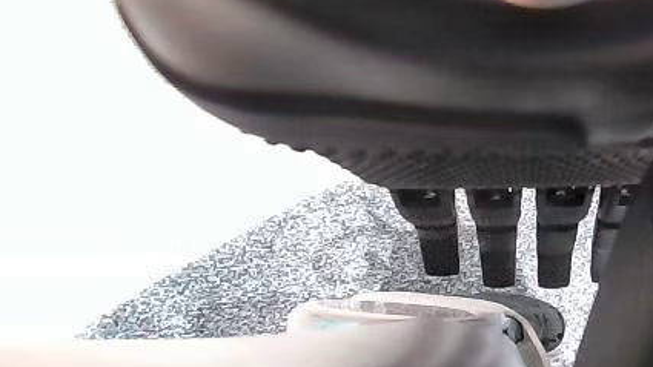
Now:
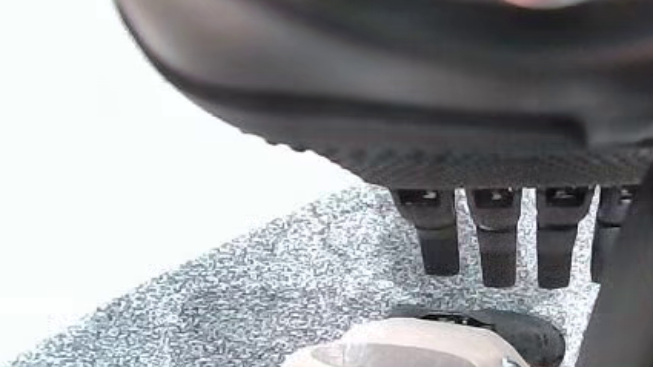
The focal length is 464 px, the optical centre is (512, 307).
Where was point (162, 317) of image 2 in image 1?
[167, 319]
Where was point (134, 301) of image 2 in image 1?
[139, 306]
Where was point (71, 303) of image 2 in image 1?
[77, 312]
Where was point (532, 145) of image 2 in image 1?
on the gripper
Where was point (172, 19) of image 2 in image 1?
on the gripper
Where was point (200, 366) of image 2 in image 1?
hidden
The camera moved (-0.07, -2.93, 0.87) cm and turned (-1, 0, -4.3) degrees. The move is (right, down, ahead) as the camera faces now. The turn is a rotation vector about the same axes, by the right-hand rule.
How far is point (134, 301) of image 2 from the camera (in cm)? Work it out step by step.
Match in image 1: (139, 306)
Lens distortion: small
Corrected for the turn = (139, 306) rotated by (1, 0, 4.3) degrees = (140, 270)
Parallax in y = 270 - 301 = -31 px
Pixels from centre = 270 - 307 = -37 px
Depth = (focal length * move down - pixels from centre * move ahead) / parallax = (464 * (-2.93) - (-37) * 0.87) / (-31) = (-1359.52 - (-32.19)) / (-31) = -1327.33 / (-31) = 42.8 cm
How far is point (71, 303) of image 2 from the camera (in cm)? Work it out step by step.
Match in image 1: (77, 312)
Lens distortion: small
Corrected for the turn = (77, 312) rotated by (1, 0, 4.3) degrees = (78, 271)
Parallax in y = 271 - 303 = -32 px
Pixels from centre = 271 - 307 = -36 px
Depth = (focal length * move down - pixels from centre * move ahead) / parallax = (464 * (-2.93) - (-36) * 0.87) / (-32) = (-1359.52 - (-31.32)) / (-32) = -1328.2 / (-32) = 41.5 cm
